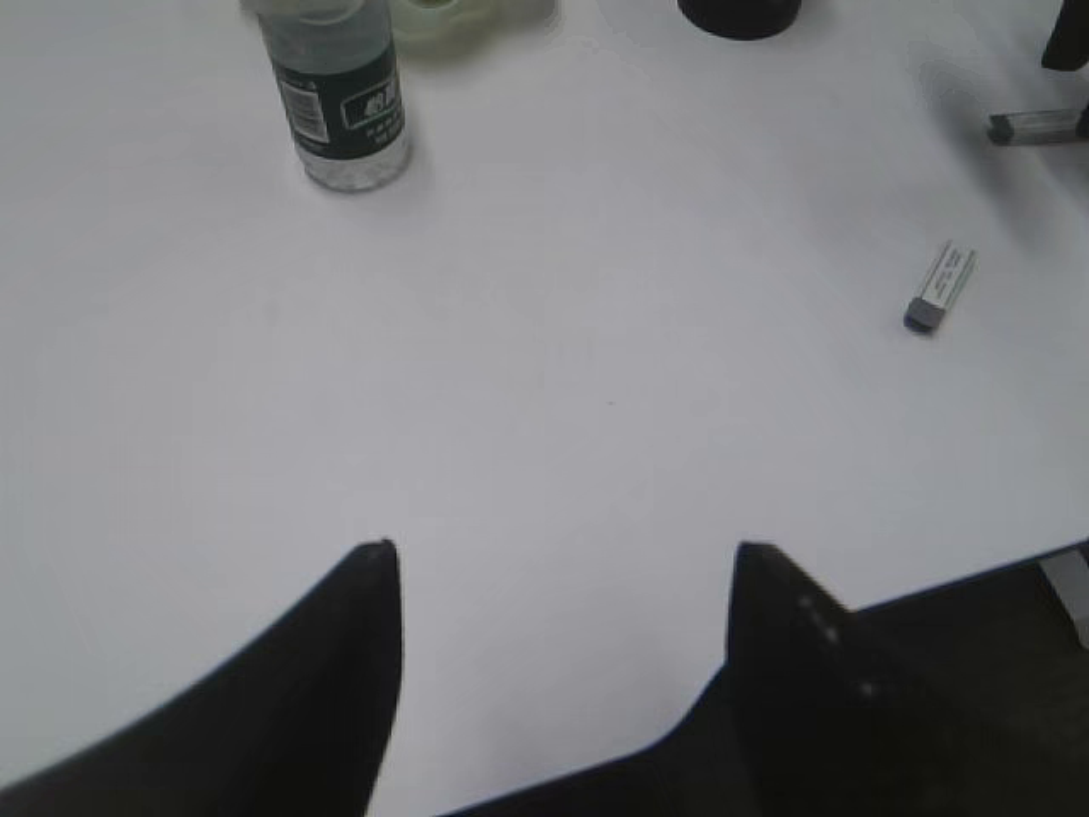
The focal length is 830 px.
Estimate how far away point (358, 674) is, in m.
0.10
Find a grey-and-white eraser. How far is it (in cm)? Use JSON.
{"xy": [955, 264], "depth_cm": 41.4}
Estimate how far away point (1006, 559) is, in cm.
34.7
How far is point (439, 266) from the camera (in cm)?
41.7
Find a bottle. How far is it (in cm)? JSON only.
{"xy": [330, 46], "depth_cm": 36.6}
